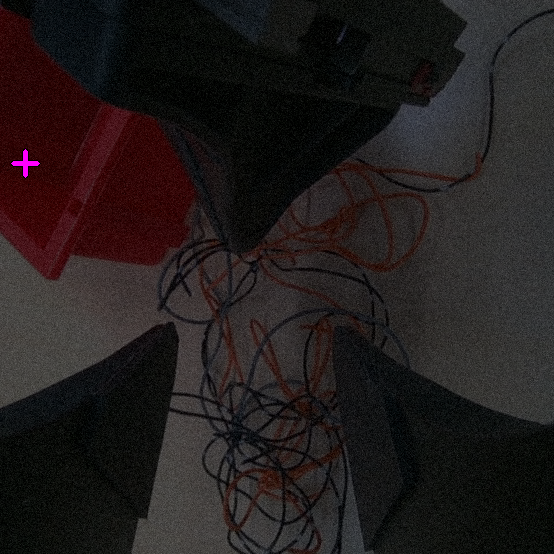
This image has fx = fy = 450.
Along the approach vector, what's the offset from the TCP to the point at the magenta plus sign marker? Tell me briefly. Around 14.7 cm to go.
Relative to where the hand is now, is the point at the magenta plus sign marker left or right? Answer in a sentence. It's left for the point at the magenta plus sign marker.
